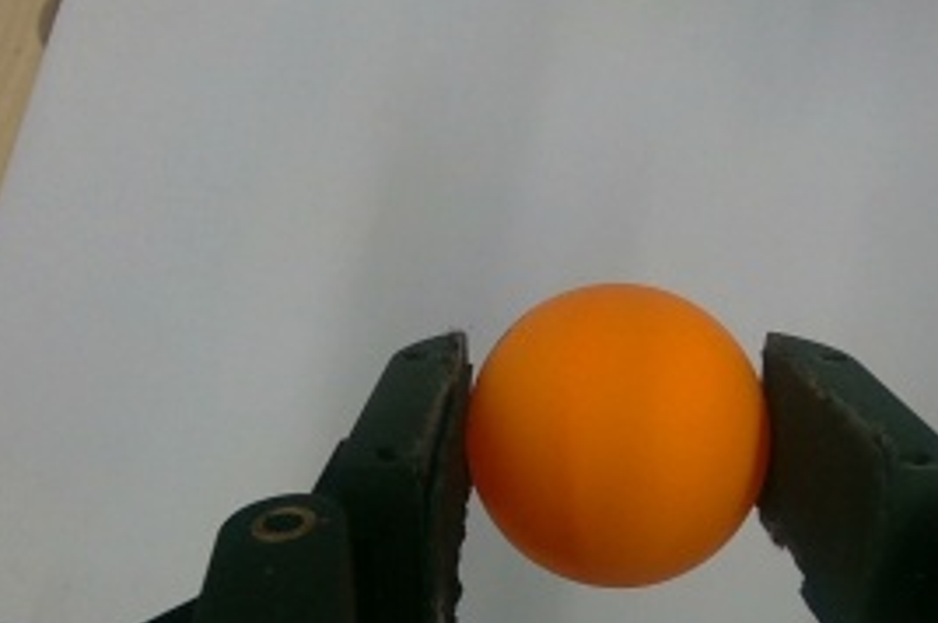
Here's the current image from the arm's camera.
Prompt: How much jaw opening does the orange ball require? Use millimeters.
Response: 33mm

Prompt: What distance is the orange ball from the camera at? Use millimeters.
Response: 79mm

